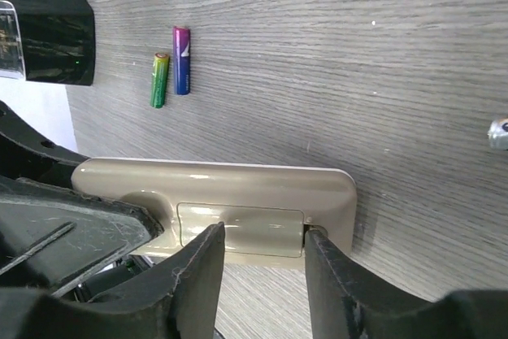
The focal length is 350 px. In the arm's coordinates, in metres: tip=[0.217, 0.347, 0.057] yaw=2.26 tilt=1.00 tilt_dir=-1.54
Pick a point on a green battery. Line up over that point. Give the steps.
Green battery: pixel (161, 61)
Spot straight below the gripper: (268, 234)
Gap right in the image ≈ -0.155 m
Gap up in the image ≈ 0.072 m
Image right, in the arm's axes = (cos(yaw), sin(yaw)) = (cos(2.26), sin(2.26)) = (-0.636, 0.772)
Image up, in the arm's axes = (-sin(yaw), cos(yaw)) = (-0.772, -0.636)
Move = gap right × image right + gap up × image up = -0.155 × (-0.636, 0.772) + 0.072 × (-0.772, -0.636) = (0.043, -0.165) m
New position = tip + move = (0.217, 0.347) + (0.043, -0.165) = (0.260, 0.182) m
Length of the move = √(0.043² + (-0.165)²) = 0.171 m
Lined up before moving (within 0.02 m)? 0.171 ≥ 0.02, so no
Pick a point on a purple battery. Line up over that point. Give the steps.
Purple battery: pixel (180, 32)
Spot straight below the gripper: (268, 234)
Gap right in the image ≈ -0.122 m
Gap up in the image ≈ 0.089 m
Image right, in the arm's axes = (cos(yaw), sin(yaw)) = (cos(2.26), sin(2.26)) = (-0.636, 0.772)
Image up, in the arm's axes = (-sin(yaw), cos(yaw)) = (-0.772, -0.636)
Move = gap right × image right + gap up × image up = -0.122 × (-0.636, 0.772) + 0.089 × (-0.772, -0.636) = (0.009, -0.151) m
New position = tip + move = (0.217, 0.347) + (0.009, -0.151) = (0.226, 0.196) m
Length of the move = √(0.009² + (-0.151)²) = 0.151 m
Lined up before moving (within 0.02 m)? 0.151 ≥ 0.02, so no
